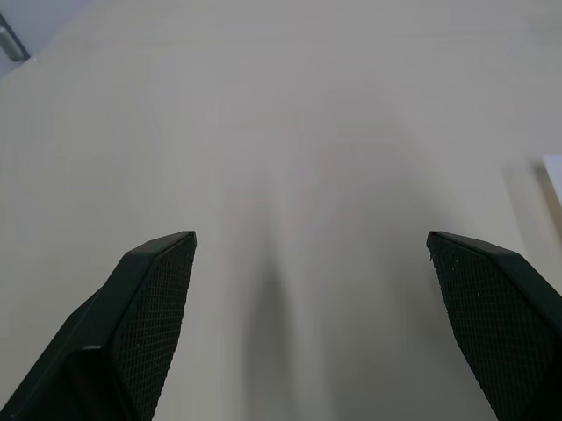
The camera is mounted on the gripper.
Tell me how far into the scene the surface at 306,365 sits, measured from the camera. approximately 12.7cm
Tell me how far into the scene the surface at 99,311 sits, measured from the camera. approximately 6.0cm
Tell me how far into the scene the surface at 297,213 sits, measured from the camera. approximately 17.1cm
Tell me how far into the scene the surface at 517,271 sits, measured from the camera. approximately 6.8cm
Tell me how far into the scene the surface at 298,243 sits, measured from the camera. approximately 16.0cm
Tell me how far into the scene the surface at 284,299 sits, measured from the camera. approximately 14.4cm
